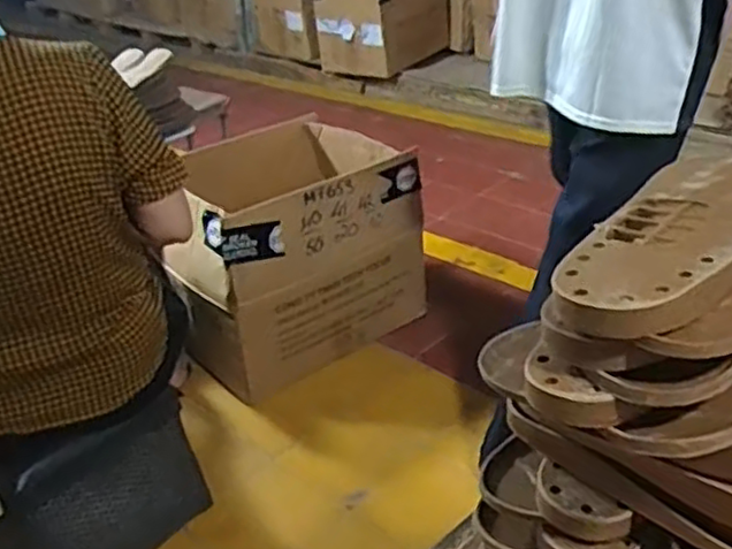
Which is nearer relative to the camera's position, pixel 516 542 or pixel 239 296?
pixel 516 542

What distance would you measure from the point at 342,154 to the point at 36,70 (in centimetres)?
92.1

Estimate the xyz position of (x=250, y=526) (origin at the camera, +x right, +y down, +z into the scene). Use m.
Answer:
(-0.198, 0.432, 1.322)

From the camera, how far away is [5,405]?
3.484 feet

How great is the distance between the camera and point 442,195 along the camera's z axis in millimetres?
2474

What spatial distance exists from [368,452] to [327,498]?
0.390 ft

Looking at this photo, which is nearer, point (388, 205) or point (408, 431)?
point (408, 431)

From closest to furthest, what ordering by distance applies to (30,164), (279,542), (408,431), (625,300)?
(625,300) < (30,164) < (279,542) < (408,431)

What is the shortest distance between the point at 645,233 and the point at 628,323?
0.313 feet

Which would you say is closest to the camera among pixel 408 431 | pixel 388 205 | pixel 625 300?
pixel 625 300

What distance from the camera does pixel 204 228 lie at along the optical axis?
1.502 m

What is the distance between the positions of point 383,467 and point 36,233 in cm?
73.3

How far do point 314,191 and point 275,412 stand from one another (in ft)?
1.452

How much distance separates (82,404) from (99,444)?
0.306ft

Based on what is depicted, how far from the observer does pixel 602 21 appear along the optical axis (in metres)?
0.991

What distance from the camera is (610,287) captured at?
1.257ft

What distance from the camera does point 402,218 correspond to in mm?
1694

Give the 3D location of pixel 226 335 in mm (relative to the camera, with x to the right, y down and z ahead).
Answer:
(-276, 120, 1523)

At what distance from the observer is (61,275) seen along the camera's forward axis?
1042mm

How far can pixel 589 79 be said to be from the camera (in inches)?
40.63

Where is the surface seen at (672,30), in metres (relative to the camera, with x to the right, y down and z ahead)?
(0.388, -0.309, 0.979)

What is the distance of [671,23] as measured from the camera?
976 millimetres

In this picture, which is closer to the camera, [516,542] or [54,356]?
[516,542]
